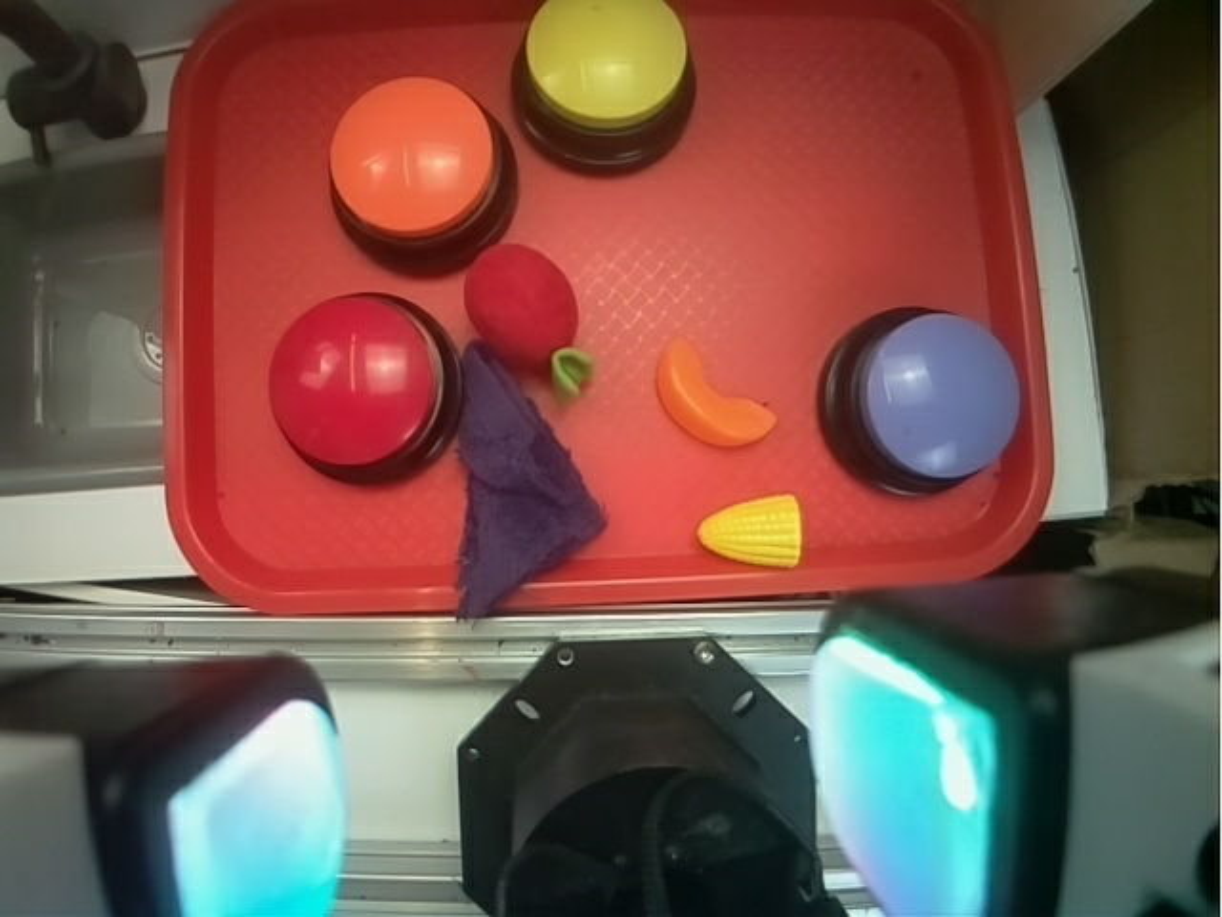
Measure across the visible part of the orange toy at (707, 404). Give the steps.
Real size ~ 5.7 cm
Opposite edges: (657, 362), (754, 443)
Size in pixels = sqrt((754 - 657)**2 + (443 - 362)**2) = 126 px
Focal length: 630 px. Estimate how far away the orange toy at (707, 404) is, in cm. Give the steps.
Distance from the camera = focal length * real size / size in pixels = 630 * 5.7 / 126 = 28.5 cm
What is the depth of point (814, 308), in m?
0.294
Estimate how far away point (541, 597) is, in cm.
28.1
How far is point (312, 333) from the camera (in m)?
0.257
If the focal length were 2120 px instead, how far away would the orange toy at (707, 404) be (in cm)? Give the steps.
Distance from the camera = focal length * real size / size in pixels = 2120 * 5.7 / 126 = 95.9 cm
